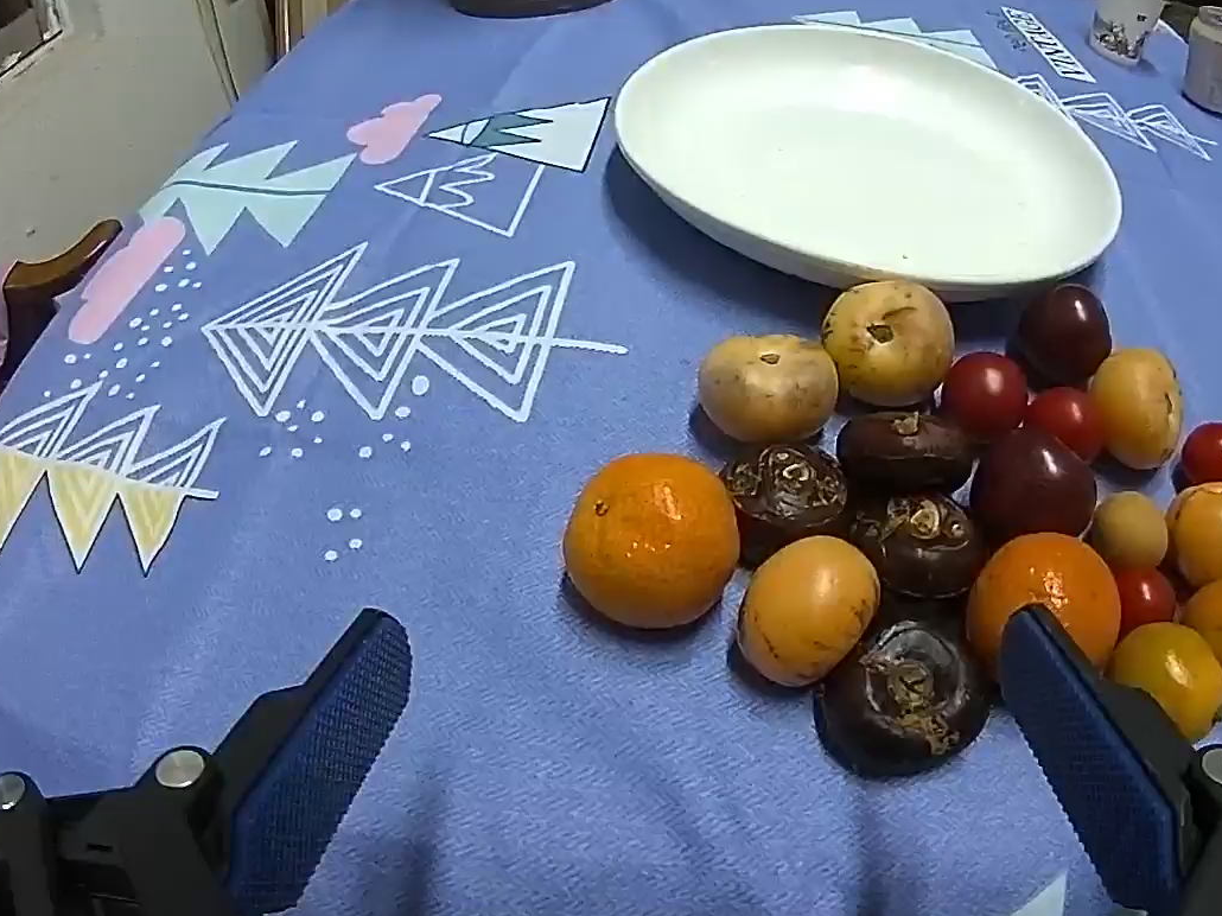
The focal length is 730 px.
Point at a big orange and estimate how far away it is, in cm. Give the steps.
Position in the image: (648, 544)
Opposite edges: (562, 541), (738, 541)
Apparent span = 738 − 562 = 176 px
True span ≈ 4.5 cm
Distance from the camera = focal length × true span / apparent span = 730 × 4.5 / 176 = 18.7 cm
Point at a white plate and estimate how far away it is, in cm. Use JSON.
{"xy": [833, 153], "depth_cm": 36.5}
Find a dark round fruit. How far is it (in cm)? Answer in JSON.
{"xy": [905, 699], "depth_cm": 16.7}
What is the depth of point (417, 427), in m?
0.24
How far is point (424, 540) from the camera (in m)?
0.21
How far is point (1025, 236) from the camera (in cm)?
32.6
